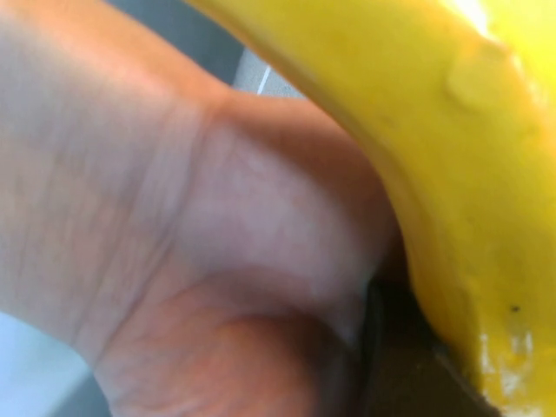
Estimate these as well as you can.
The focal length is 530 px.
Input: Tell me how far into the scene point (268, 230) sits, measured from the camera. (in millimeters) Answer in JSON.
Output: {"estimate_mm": 107}
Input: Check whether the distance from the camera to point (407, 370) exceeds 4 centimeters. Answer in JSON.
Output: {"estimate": true}
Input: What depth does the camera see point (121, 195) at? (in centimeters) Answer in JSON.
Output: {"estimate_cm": 10.6}
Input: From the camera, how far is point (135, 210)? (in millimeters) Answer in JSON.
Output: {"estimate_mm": 106}
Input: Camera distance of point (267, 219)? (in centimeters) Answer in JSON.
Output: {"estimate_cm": 10.7}
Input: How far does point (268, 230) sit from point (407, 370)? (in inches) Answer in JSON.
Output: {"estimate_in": 1.7}
